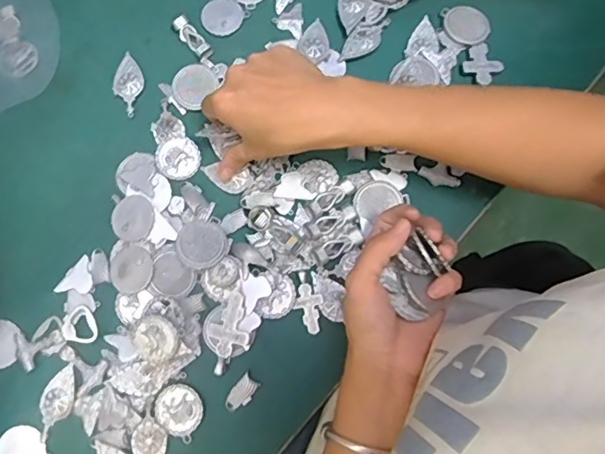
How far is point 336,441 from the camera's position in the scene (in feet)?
1.200

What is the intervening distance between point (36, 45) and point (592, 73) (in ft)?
1.711

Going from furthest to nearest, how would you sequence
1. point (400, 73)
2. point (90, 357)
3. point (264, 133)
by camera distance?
point (400, 73), point (90, 357), point (264, 133)

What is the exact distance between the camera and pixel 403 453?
0.271m

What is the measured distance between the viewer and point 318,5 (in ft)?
1.568

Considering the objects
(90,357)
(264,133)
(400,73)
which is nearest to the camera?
(264,133)

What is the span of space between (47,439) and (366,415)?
0.244 meters

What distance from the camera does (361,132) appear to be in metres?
0.357

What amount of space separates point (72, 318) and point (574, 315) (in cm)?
34.1

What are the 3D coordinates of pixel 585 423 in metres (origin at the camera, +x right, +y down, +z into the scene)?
(0.113, 0.079, 0.229)

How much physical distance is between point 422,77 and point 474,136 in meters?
0.124

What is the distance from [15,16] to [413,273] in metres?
0.410

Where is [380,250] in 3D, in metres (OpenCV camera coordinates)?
(0.052, 0.016, 0.367)

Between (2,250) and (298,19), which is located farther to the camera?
(298,19)

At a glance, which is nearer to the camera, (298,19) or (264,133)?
(264,133)

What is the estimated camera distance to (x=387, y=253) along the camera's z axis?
367 mm

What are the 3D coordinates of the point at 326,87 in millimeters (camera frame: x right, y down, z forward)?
(16, -94, 359)

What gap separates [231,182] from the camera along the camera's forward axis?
44.0cm

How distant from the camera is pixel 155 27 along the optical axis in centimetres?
47.0

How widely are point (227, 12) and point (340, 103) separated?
0.625 feet

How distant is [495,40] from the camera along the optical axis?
541 millimetres

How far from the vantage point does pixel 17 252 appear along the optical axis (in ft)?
1.393

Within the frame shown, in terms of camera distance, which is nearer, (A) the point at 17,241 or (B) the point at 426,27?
(A) the point at 17,241
